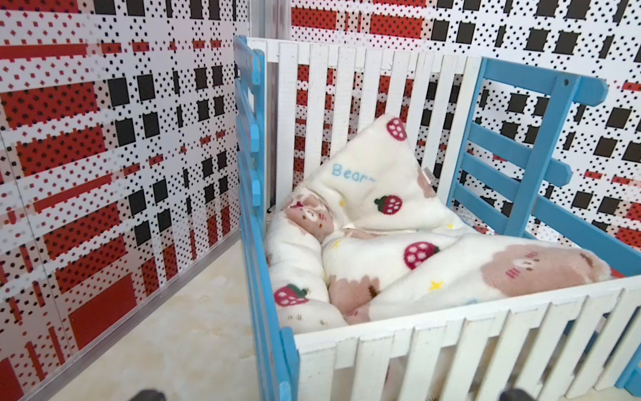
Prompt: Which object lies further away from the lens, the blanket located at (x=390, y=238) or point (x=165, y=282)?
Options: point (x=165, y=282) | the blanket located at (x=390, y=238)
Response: point (x=165, y=282)

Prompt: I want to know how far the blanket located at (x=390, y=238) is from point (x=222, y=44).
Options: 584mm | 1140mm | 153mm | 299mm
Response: 299mm

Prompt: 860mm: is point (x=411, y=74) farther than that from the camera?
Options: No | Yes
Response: No

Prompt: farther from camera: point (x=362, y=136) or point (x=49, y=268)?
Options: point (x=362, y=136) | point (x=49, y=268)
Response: point (x=362, y=136)

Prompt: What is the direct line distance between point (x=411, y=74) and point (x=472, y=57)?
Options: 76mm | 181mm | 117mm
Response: 76mm

